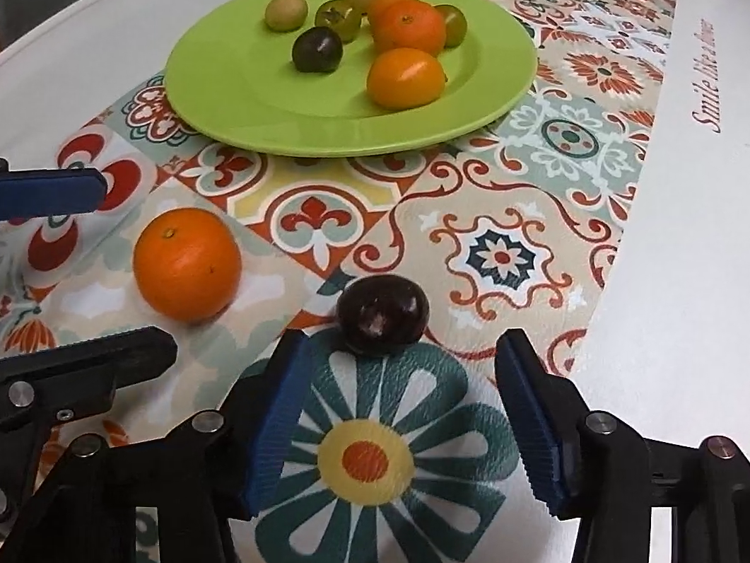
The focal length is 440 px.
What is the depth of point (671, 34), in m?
0.333
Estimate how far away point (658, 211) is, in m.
0.187
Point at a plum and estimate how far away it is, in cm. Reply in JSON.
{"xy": [384, 317], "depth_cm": 12.6}
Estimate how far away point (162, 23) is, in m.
0.300
